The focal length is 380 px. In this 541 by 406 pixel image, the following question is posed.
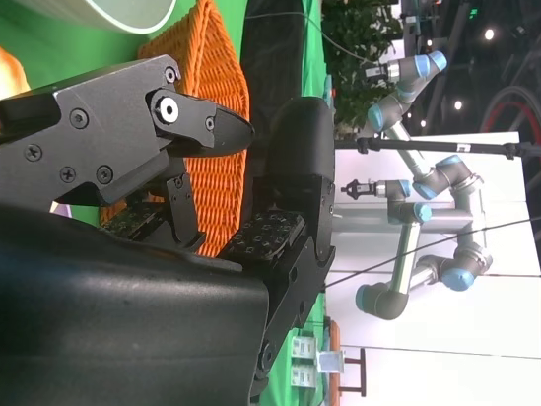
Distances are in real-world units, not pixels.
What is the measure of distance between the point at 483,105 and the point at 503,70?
1.659ft

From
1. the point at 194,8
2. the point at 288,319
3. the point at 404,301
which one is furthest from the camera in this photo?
the point at 404,301

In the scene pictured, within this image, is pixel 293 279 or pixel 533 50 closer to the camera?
pixel 293 279

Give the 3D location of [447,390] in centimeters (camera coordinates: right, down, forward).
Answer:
(76.7, 81.3, 165.5)

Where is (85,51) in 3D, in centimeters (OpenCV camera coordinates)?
(-16.1, -13.2, 32.9)

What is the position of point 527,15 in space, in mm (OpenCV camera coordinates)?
(2753, -2012, 4003)

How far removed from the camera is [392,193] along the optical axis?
4.961 feet

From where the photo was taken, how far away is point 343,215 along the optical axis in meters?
1.722

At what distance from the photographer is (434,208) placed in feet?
5.528

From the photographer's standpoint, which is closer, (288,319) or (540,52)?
(288,319)

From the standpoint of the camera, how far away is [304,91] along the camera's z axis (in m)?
1.054

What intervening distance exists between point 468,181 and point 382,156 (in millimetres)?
458

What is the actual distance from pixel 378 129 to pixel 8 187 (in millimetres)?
1699

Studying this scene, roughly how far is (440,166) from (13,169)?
1.800 metres

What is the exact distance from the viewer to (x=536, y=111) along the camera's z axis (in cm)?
408.7

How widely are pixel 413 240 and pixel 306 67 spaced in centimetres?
74.7

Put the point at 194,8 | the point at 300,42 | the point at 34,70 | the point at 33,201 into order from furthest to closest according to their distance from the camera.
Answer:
the point at 300,42, the point at 194,8, the point at 34,70, the point at 33,201

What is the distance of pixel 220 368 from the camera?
2.97 inches

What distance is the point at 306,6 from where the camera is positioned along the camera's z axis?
1.133 meters

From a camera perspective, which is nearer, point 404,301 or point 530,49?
point 404,301

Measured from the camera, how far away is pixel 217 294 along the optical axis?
0.074 metres

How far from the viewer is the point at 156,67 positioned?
0.096 metres

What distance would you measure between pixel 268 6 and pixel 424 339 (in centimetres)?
155.3
